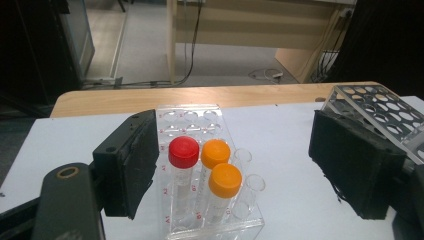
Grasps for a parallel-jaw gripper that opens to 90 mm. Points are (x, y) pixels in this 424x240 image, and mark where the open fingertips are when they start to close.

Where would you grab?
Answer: [[153, 171], [210, 173]]

